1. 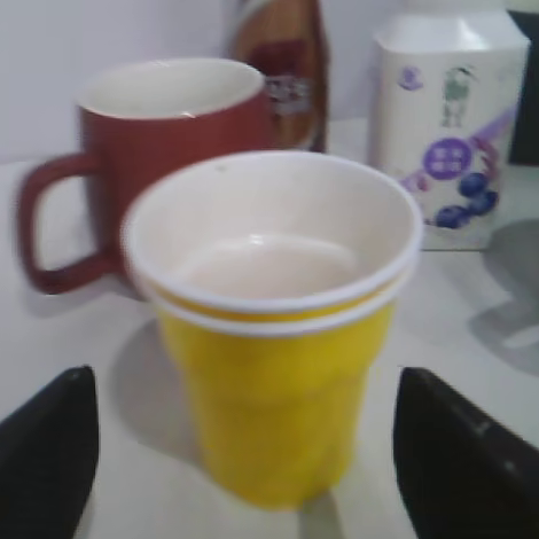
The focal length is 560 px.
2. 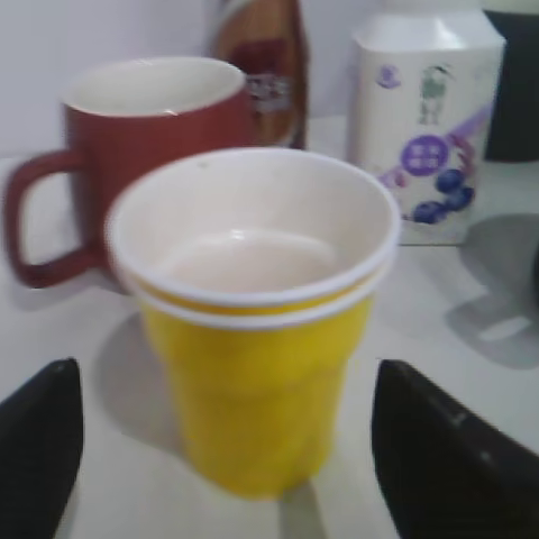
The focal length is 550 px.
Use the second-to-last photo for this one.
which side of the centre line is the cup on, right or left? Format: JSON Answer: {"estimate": "left"}
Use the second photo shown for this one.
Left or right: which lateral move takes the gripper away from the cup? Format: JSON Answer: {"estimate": "right"}
